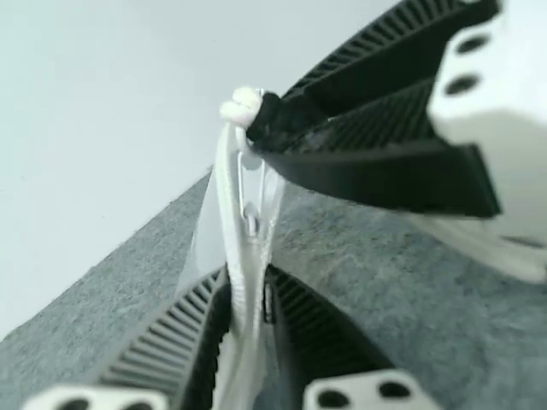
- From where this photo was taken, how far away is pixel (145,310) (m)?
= 0.343
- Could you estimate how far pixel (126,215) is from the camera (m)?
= 0.475
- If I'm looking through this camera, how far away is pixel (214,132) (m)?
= 0.505
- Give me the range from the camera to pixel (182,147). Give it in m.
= 0.492
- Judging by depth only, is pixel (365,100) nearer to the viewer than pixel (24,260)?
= yes
